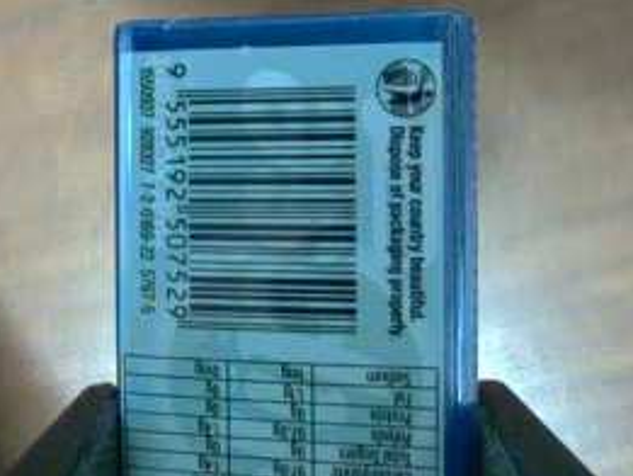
Report the depth value at pixel (386, 285). (Unit: inches)
about 3.1 inches
How far apart are pixel (258, 285) and pixel (549, 445) in real space, point to point? (Unit: inches)
about 1.3 inches
I'm checking: pixel (517, 195) further than 10 inches from the camera?
no
